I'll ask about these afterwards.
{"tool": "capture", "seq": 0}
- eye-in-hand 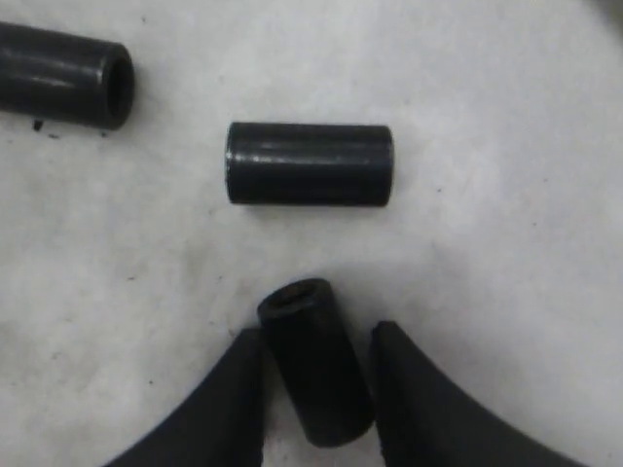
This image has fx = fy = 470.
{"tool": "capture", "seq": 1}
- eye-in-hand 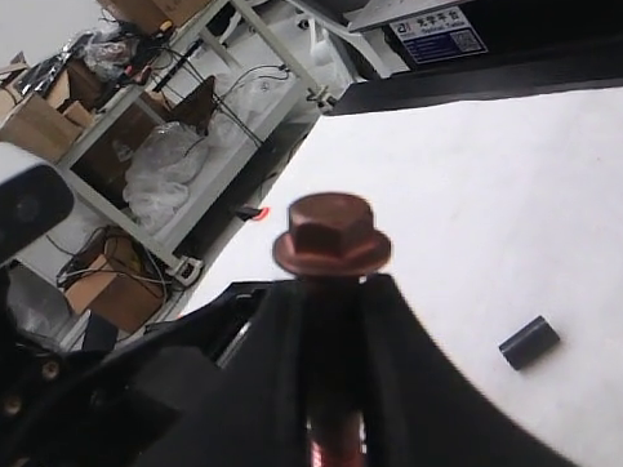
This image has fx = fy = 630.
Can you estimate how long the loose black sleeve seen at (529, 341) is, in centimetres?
Approximately 3.5 cm
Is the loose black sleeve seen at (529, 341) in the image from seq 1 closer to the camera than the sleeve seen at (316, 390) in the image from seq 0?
No
